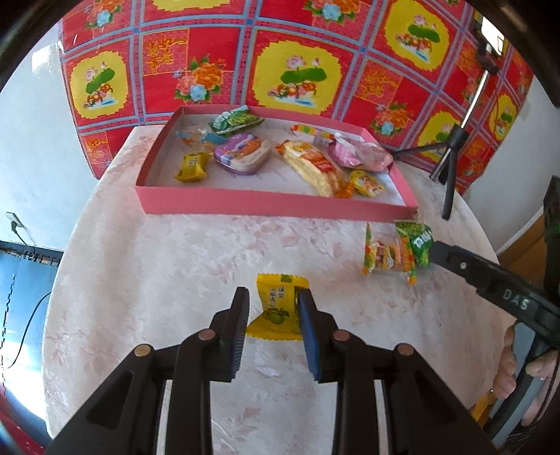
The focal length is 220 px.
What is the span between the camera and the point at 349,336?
0.077 meters

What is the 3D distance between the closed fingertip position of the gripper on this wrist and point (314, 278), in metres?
0.048

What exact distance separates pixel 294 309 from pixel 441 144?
14.19 inches

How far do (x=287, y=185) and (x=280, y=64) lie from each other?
0.167 meters

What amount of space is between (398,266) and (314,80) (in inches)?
9.85

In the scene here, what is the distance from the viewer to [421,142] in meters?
0.296

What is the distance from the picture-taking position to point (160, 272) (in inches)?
5.58

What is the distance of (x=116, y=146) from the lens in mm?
268

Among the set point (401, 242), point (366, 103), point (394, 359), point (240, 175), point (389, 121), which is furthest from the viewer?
point (389, 121)

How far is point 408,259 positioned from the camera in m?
0.166

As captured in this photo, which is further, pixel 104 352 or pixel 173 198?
pixel 173 198

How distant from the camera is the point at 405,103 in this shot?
23.8 centimetres

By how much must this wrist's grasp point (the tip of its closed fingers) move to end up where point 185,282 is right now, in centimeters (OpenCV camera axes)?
(-6.1, -0.3, 1.1)

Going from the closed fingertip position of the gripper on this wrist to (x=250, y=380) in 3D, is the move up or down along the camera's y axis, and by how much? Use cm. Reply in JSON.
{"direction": "down", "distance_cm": 5.5}

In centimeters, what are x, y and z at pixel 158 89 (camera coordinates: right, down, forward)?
(-15.6, -20.5, 21.2)

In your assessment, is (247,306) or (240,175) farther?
(240,175)

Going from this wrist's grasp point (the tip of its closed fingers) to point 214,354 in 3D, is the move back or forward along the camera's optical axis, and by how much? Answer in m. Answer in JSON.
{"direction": "back", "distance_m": 0.060}

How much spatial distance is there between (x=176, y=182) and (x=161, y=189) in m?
0.051

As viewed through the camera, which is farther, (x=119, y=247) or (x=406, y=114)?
(x=406, y=114)

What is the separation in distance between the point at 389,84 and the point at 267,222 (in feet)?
0.909

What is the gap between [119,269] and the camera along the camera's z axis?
0.439 feet

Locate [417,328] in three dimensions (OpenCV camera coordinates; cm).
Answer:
(13.5, 8.3, 15.2)

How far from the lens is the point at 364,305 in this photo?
6.19 inches

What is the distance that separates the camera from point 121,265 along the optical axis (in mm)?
136

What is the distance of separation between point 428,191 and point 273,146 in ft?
0.917

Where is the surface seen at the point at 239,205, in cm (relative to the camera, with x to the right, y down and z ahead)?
(-2.6, -2.7, 17.2)

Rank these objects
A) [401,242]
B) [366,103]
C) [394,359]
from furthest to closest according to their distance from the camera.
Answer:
[366,103], [401,242], [394,359]
